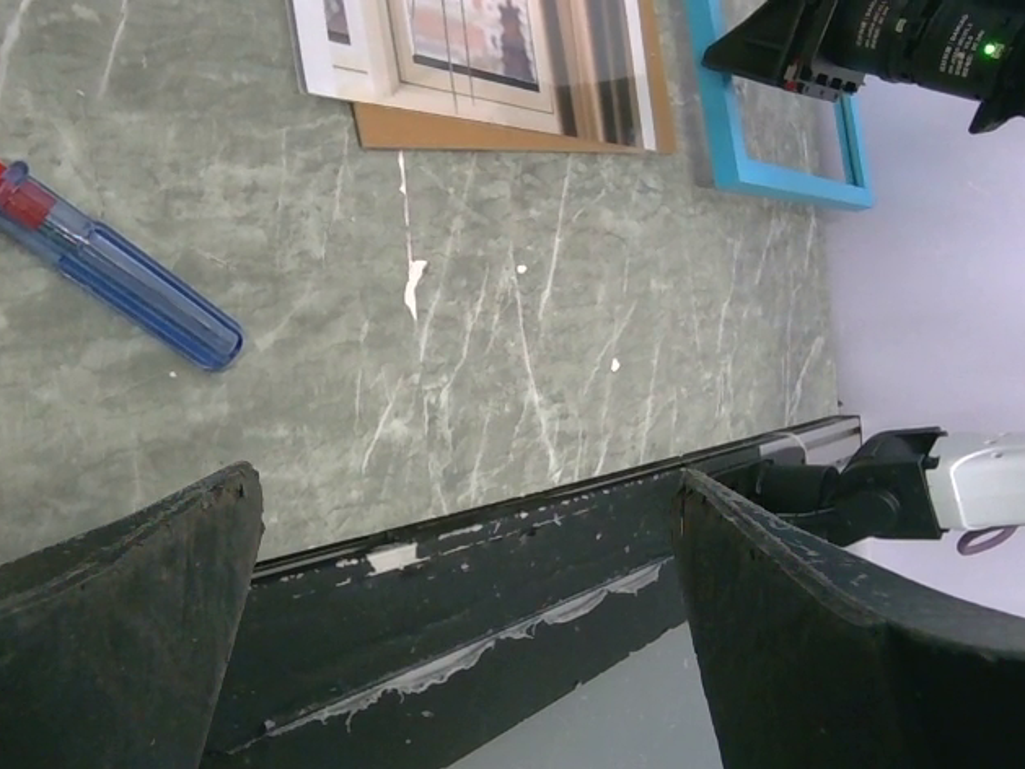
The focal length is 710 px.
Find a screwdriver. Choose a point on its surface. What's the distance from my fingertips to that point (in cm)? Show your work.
Where the fingertips would meet: at (466, 478), depth ≈ 14.9 cm
Screwdriver: at (20, 207), depth ≈ 22.6 cm
Ahead = object depth - fingertip depth = 22.6 - 14.9 = 7.7 cm
Right of the fingertips ≈ -14.8 cm
Down from the fingertips ≈ -7.9 cm
Distance = √(ahead² + right² + down²) = √(7.7² + (-14.8)² + (-7.9)²) = 18.5 cm
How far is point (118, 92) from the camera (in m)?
0.26
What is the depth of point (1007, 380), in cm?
72.0
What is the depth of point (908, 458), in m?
0.50
